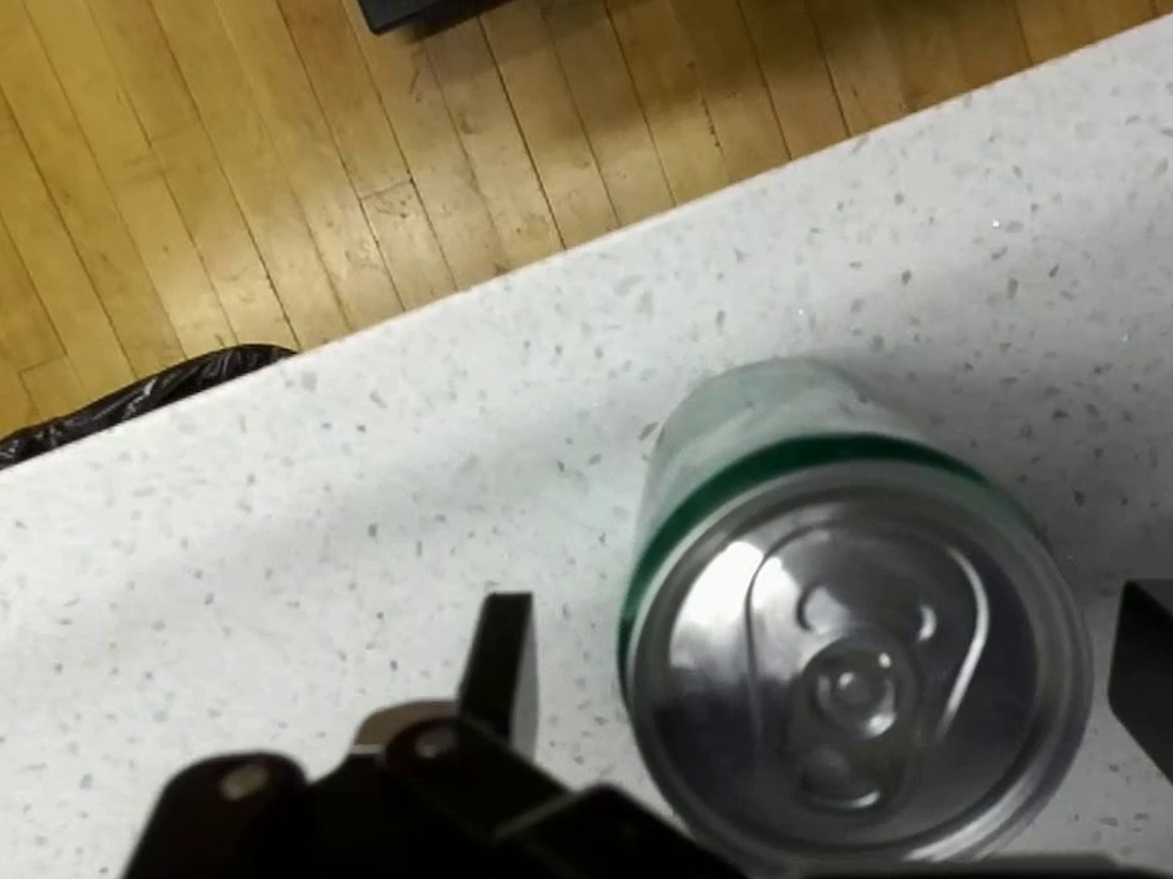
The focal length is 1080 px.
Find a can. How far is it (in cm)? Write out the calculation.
Position in the image: (859, 649)
Endpoints: (618, 639), (1066, 585)
Apparent size = sqrt((1066 - 618)**2 + (639 - 585)**2) = 451 px
Actual size ~ 5.5 cm
Depth = focal length * actual size / apparent size = 1080 * 5.5 / 451 = 13.2 cm
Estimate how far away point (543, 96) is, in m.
1.040
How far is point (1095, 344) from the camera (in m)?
0.220
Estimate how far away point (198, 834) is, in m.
0.101
